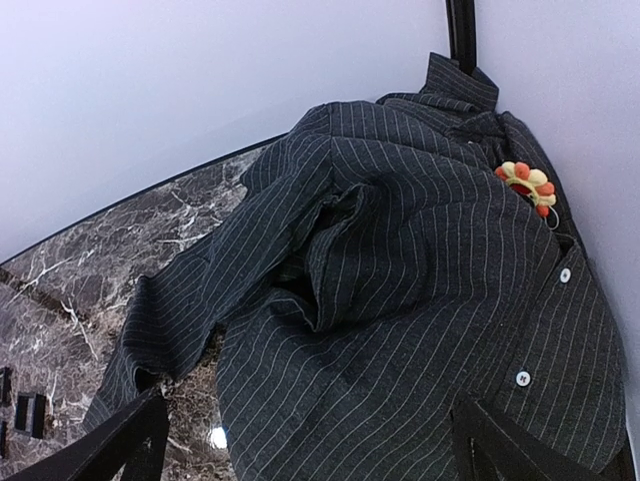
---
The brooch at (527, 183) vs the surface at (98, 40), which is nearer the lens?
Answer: The brooch at (527, 183)
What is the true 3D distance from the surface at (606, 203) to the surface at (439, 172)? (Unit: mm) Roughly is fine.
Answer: 142 mm
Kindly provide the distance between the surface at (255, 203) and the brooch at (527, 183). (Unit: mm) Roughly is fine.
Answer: 261 mm
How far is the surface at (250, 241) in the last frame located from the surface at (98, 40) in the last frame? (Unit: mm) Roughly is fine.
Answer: 335 mm
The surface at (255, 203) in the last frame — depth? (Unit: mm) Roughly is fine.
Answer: 337 mm
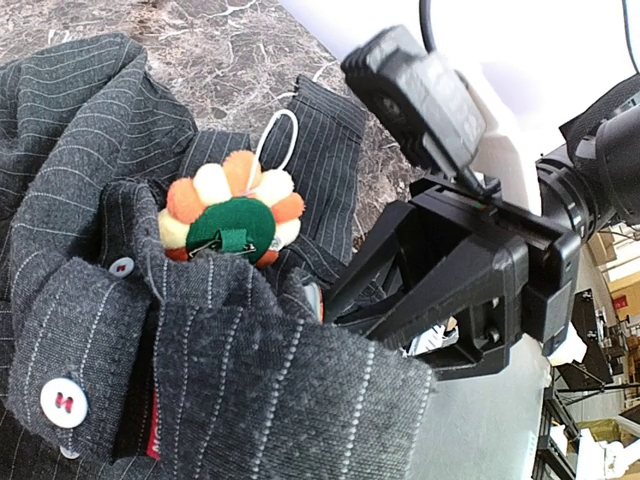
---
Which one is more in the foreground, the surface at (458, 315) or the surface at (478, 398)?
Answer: The surface at (458, 315)
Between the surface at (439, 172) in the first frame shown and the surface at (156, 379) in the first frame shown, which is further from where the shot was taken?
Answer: The surface at (156, 379) in the first frame shown
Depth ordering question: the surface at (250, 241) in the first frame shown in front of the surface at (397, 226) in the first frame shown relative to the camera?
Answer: No
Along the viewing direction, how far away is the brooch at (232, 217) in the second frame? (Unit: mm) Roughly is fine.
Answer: 139 mm
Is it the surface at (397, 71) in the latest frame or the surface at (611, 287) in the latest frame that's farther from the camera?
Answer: The surface at (611, 287) in the latest frame
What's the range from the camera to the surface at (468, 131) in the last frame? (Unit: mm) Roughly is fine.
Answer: 106 mm
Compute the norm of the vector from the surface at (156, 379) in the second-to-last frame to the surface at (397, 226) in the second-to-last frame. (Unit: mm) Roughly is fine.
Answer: 302 mm
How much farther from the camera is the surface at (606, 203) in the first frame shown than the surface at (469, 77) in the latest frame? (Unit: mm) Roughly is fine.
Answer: 91 mm
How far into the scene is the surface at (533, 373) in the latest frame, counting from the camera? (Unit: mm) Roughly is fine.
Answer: 553 mm
